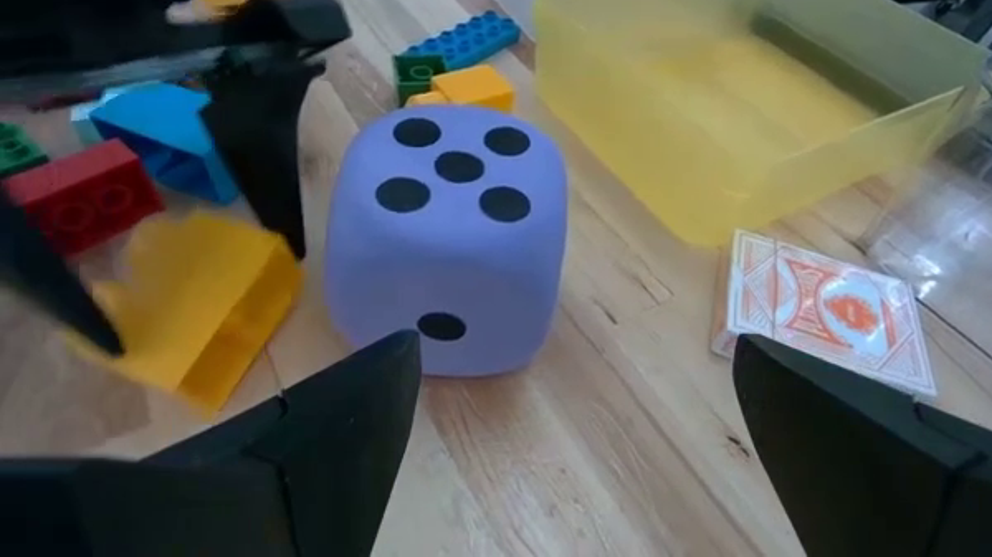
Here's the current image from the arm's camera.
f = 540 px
[request] Camera's view: is leftward or rightward the way to push the yellow brick near <475, 85> so it ends up touching the green brick near <27, 149>?
[reply] Leftward
[request] If you ran a tape measure from the lens to each object, which of the purple die near <447, 227> or the yellow brick near <475, 85> would give the smaller reading?
[reply] The purple die
[request] To get rid of the yellow plastic bin near <751, 85> with a single half-width crop, which side should I cut away, left or right?
[reply] Right
[request] Suppose the picture is reflected across a vertical line. Would the green brick near <27, 149> then sit to the right or left of the purple die near <447, 227>?
[reply] Right
